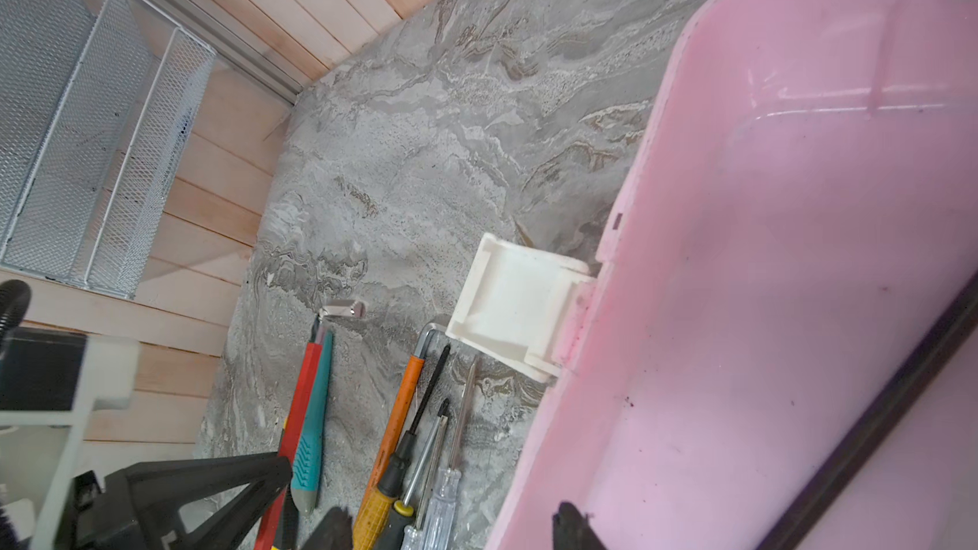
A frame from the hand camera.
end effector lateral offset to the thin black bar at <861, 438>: Right 151 mm.
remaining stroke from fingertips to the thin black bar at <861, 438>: 40 mm.
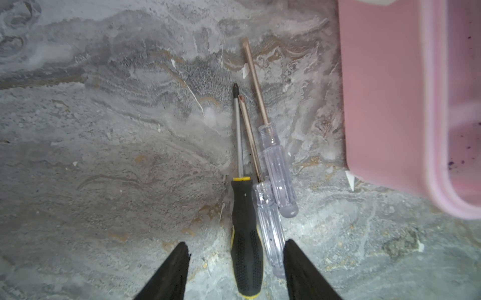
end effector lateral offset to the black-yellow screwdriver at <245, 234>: Right 9 mm.
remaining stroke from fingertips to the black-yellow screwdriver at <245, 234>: 27 mm.
